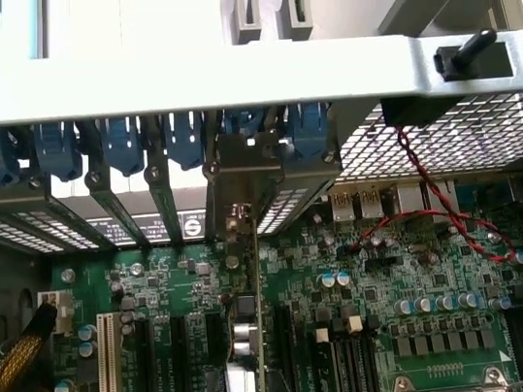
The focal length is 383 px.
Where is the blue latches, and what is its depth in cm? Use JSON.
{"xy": [120, 145], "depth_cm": 12.0}
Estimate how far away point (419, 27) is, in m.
0.28
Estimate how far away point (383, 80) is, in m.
0.10
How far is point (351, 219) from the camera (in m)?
0.23
